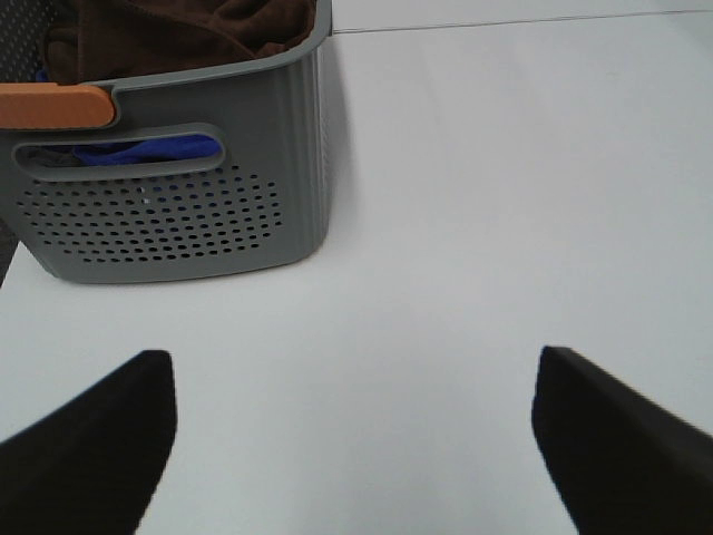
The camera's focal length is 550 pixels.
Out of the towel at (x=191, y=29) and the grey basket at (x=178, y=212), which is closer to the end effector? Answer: grey basket
